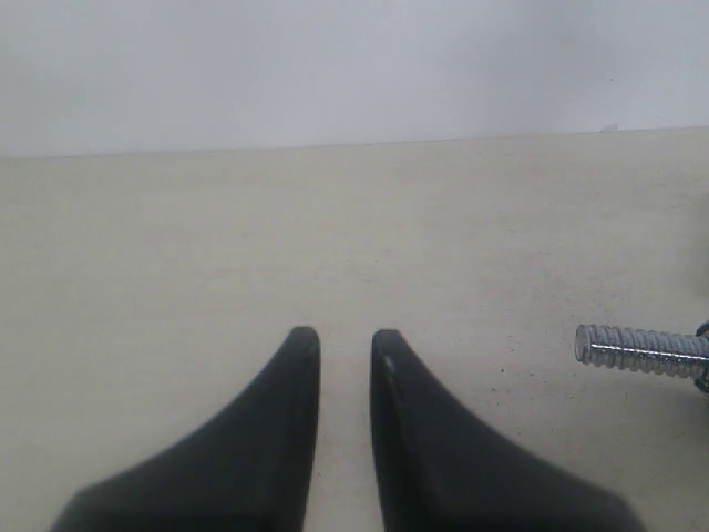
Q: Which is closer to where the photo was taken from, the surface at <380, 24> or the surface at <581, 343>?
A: the surface at <581, 343>
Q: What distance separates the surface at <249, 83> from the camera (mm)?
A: 612 mm
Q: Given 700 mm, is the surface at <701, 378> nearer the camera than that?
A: yep
